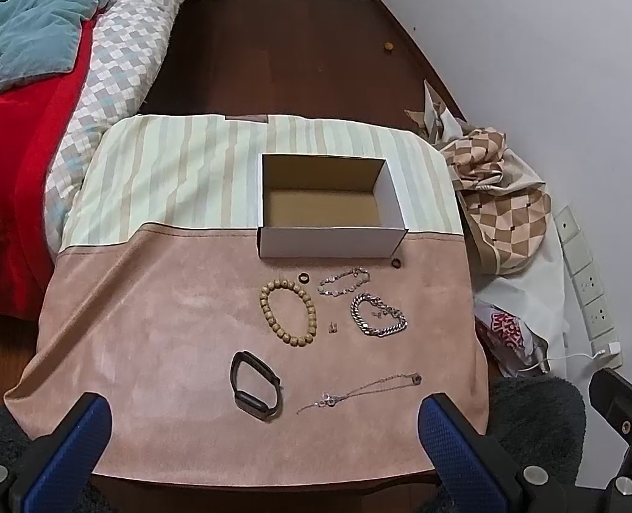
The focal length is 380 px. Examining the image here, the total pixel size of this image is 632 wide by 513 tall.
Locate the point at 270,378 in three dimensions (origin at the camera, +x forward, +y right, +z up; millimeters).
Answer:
(390, -48, -133)

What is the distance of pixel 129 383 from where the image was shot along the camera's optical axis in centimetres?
36.5

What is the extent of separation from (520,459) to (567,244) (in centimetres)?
75.8

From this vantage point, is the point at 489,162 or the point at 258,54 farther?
the point at 258,54

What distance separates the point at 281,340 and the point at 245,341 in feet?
0.139

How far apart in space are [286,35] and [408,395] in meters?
1.781

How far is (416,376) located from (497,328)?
50.3 centimetres

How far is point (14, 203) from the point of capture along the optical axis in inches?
16.39

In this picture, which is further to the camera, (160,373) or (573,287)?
(573,287)

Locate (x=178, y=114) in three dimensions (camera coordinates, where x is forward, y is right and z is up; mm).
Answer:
(1234, -487, 533)

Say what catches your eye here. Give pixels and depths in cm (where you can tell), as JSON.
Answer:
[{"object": "chunky silver chain bracelet", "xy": [378, 315]}, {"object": "black band", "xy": [256, 383]}, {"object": "tiny earring", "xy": [333, 325], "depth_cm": 44.2}, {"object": "thin silver bracelet", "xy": [342, 283]}, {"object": "small cloth-covered table", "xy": [150, 360], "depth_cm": 38.3}, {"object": "thin necklace", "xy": [360, 391]}]

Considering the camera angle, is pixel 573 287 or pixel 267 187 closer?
pixel 267 187

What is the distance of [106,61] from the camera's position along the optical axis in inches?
24.95

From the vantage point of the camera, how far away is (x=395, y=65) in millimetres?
1616

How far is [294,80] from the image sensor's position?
142.4 centimetres

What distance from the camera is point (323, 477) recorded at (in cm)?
35.0

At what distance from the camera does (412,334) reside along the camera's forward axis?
45.2 cm

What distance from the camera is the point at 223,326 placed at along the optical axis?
1.377 ft
